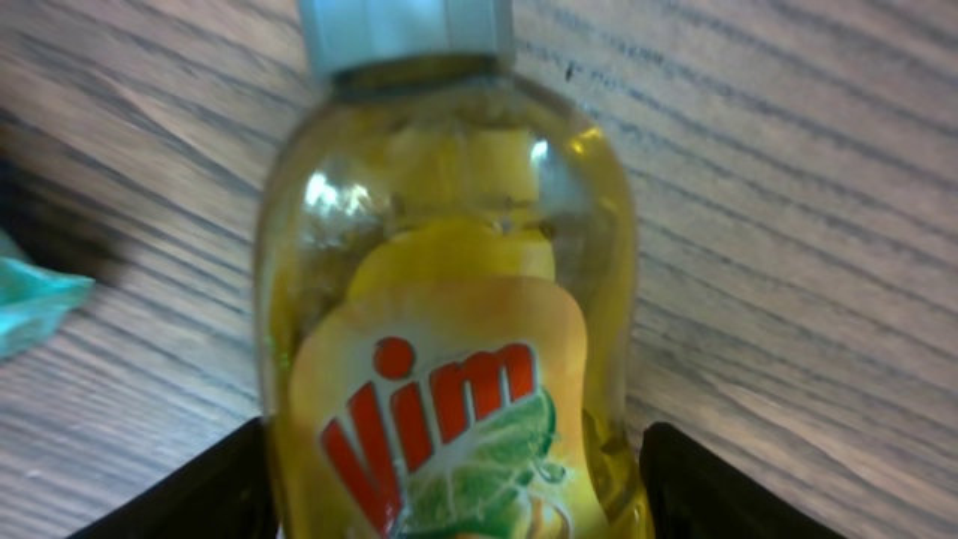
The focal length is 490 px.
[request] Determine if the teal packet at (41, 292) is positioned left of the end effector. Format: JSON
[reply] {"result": true}
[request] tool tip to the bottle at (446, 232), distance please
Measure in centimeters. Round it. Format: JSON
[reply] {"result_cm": 4}
